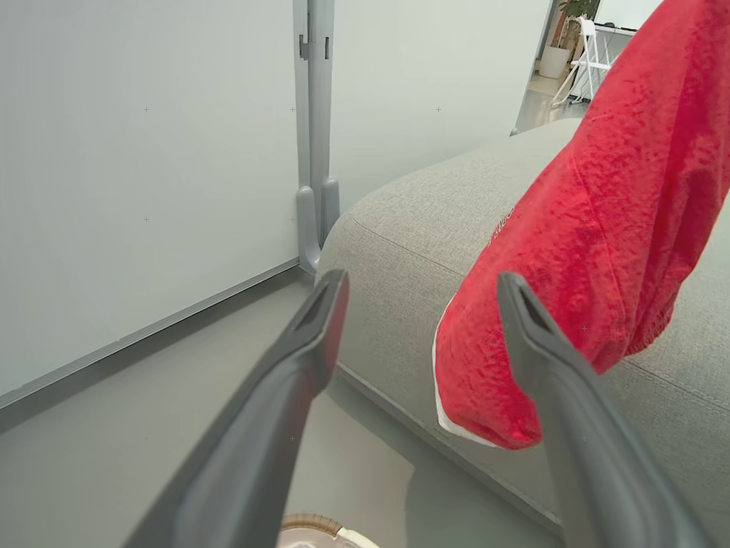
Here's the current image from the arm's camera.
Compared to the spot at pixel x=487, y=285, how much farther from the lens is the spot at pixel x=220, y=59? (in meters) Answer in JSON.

{"estimate_m": 0.289}

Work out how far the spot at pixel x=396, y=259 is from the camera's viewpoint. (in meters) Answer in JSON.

{"estimate_m": 0.430}

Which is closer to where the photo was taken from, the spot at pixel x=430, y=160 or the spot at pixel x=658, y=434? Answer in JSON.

{"estimate": "spot at pixel x=658, y=434"}

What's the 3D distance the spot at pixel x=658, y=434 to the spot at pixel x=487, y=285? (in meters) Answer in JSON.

{"estimate_m": 0.218}

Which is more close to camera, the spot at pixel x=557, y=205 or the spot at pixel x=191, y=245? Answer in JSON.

{"estimate": "spot at pixel x=557, y=205"}

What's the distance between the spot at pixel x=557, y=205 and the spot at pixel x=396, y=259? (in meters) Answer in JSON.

{"estimate_m": 0.234}

